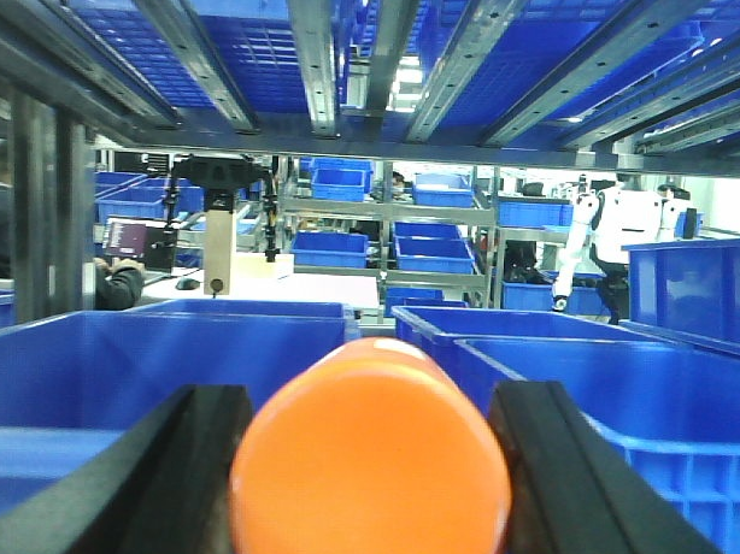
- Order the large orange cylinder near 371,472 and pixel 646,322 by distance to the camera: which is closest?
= large orange cylinder near 371,472
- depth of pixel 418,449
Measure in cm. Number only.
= 9.3
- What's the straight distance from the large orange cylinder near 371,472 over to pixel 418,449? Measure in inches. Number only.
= 0.3
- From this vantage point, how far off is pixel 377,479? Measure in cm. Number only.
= 9.2
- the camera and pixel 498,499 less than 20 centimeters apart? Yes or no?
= yes
